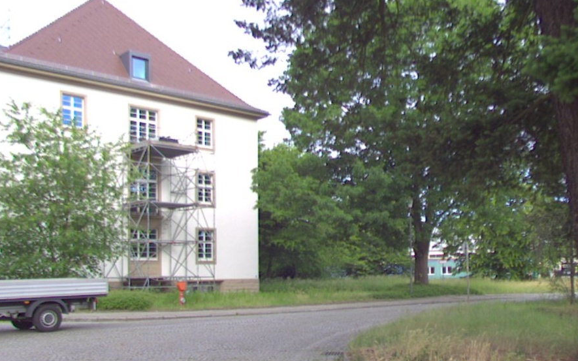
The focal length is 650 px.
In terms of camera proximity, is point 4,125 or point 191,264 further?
point 191,264

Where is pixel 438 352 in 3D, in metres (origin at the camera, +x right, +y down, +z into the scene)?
(2.05, 2.29, 8.64)

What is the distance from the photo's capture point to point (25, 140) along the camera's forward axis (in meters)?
30.2

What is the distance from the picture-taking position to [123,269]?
3777 centimetres

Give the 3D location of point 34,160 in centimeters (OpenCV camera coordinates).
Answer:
(-1103, -78, 2947)

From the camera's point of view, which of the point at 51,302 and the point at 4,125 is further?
the point at 4,125

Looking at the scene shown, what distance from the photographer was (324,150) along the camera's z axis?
35993mm

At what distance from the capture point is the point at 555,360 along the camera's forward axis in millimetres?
7237

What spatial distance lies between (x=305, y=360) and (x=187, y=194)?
98.0 feet

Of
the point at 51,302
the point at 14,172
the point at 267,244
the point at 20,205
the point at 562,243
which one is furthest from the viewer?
the point at 267,244

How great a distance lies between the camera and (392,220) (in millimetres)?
36157

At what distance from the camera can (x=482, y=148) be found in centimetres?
840

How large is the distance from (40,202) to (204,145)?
495 inches

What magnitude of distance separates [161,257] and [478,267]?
3448cm

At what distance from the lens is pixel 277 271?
6623 centimetres

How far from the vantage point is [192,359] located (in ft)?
39.3

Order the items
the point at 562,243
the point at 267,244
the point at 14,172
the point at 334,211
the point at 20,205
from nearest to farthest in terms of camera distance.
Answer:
1. the point at 562,243
2. the point at 20,205
3. the point at 334,211
4. the point at 14,172
5. the point at 267,244

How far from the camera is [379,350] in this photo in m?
11.3

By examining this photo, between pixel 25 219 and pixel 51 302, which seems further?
pixel 25 219

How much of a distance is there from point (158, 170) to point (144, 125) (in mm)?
2741

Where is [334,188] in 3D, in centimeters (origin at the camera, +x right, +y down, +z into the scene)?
(272, 50, 3837)

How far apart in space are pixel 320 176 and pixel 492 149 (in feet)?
87.8

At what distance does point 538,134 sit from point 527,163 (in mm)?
431
